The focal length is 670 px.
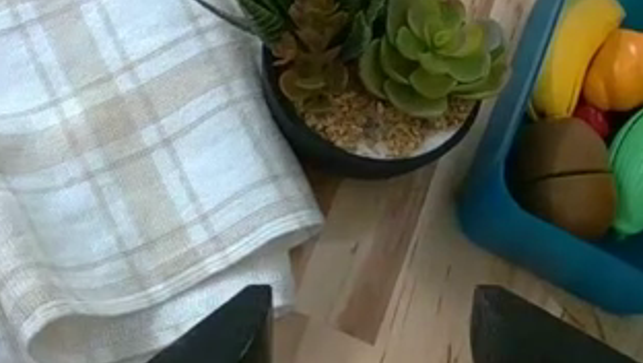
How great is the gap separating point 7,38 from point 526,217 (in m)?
0.242

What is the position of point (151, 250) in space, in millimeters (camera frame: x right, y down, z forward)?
(-72, 29, 283)

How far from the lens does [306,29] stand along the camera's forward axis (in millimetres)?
254

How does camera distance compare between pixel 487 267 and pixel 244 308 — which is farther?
pixel 487 267

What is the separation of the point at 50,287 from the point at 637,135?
0.949 ft

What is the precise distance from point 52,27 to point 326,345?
0.193 m

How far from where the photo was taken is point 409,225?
33.9 centimetres

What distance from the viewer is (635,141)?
13.59 inches

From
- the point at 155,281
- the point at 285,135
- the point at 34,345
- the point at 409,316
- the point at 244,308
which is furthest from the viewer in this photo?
the point at 409,316

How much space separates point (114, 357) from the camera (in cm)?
25.8

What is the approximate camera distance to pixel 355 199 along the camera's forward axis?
1.106 feet

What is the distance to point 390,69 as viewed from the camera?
0.921 ft

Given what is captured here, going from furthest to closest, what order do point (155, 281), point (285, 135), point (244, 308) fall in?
point (285, 135) → point (155, 281) → point (244, 308)

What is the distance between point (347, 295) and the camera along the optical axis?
0.319 metres

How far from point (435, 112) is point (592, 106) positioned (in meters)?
0.133

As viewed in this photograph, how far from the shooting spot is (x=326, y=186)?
0.335 meters

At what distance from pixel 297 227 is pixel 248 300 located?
185mm

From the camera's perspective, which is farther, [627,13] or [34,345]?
[627,13]

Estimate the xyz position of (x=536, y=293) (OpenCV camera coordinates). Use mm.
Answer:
(111, 58, 342)

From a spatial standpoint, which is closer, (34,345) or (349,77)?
(34,345)

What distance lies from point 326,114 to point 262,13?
0.164 ft

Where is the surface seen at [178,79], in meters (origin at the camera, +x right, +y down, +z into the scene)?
(-0.065, -0.046, 0.304)

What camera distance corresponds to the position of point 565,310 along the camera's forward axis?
0.342 meters
